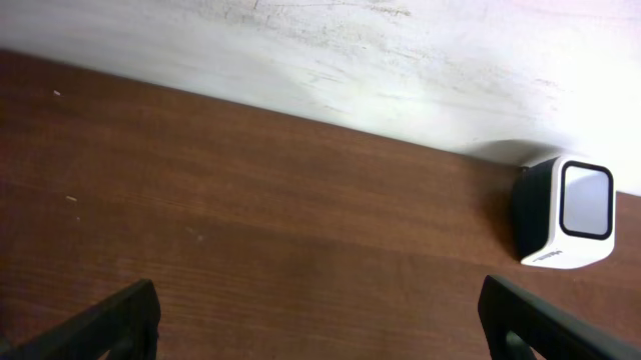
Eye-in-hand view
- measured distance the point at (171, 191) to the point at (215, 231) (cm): 6.4
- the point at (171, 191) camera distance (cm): 34.1
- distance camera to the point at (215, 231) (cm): 33.5
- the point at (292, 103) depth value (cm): 40.2
